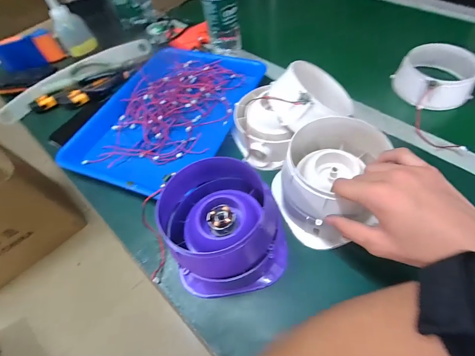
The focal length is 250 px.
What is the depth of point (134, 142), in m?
0.449
